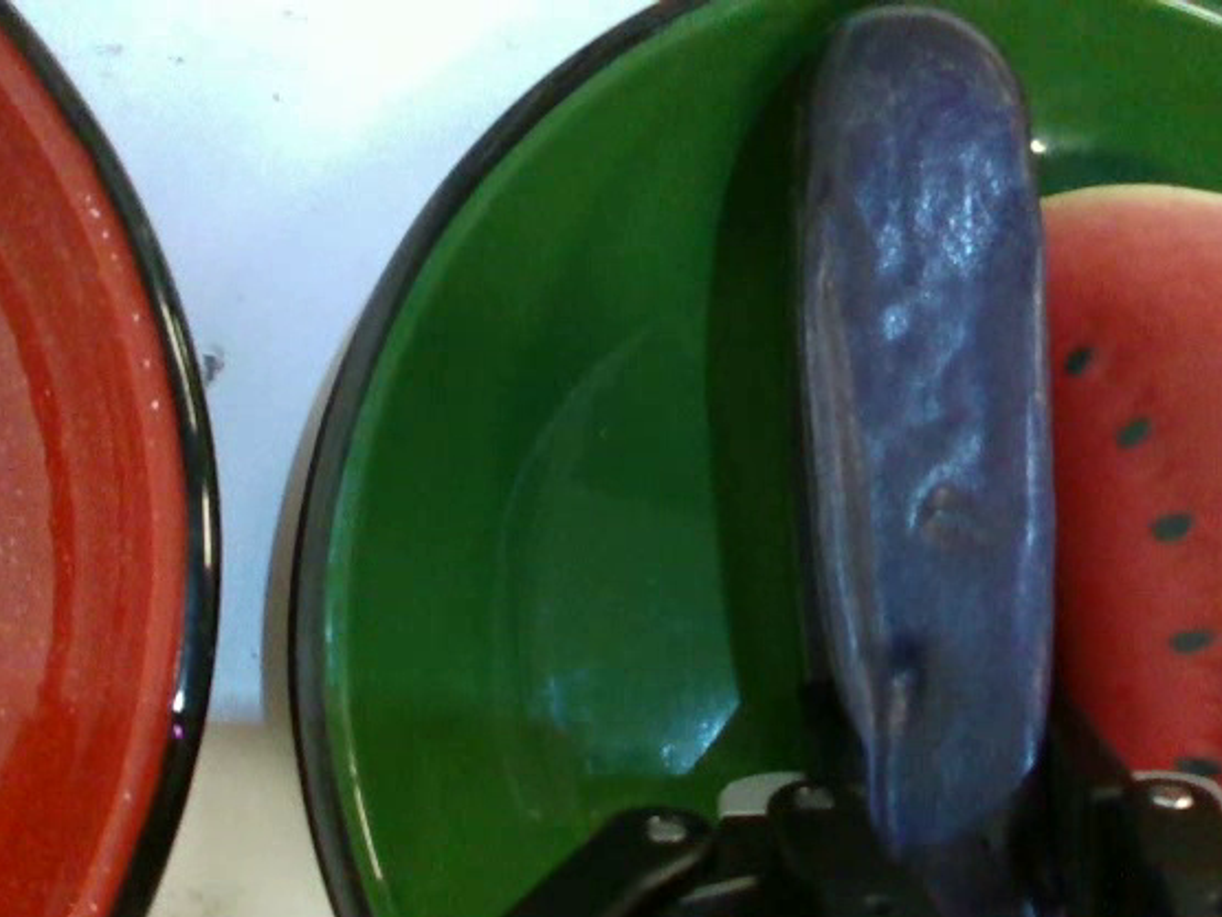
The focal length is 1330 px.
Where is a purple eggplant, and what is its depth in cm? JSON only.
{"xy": [928, 418], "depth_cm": 17.1}
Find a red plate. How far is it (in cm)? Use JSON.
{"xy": [69, 660], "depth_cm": 18.1}
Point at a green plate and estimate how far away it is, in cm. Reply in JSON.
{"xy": [462, 660], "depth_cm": 19.6}
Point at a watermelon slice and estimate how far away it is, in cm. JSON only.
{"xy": [1201, 462], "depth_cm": 20.5}
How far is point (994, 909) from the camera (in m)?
0.17
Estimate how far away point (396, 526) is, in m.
0.19
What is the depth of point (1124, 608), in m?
0.21
